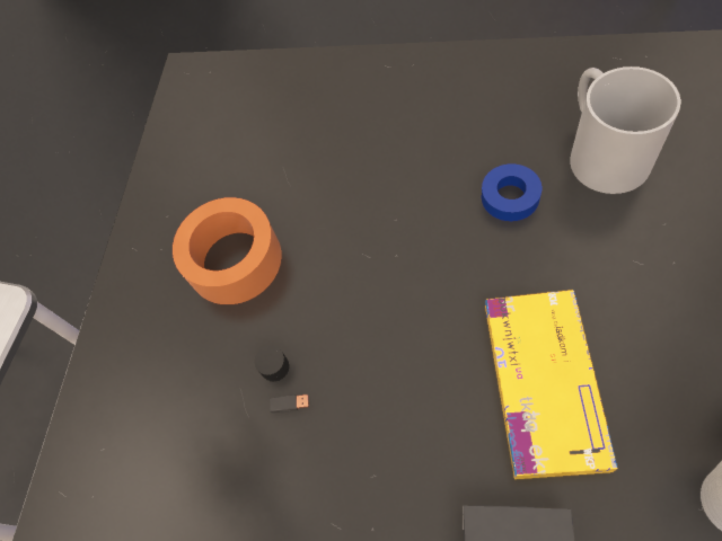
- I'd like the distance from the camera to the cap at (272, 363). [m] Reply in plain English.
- The estimated depth of the cap at (272, 363) from the camera is 0.641 meters.
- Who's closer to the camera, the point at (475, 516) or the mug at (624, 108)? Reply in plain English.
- The nearer to the camera, of the point at (475, 516) and the mug at (624, 108), is the point at (475, 516).
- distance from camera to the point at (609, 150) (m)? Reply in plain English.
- Along the camera's viewing axis, the point at (609, 150) is 0.646 meters out.
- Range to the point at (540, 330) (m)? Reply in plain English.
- The point at (540, 330) lies at roughly 0.622 meters from the camera.
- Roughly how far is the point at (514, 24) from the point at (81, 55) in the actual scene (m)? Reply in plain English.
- The point at (81, 55) lies at a distance from the point at (514, 24) of about 1.412 meters.
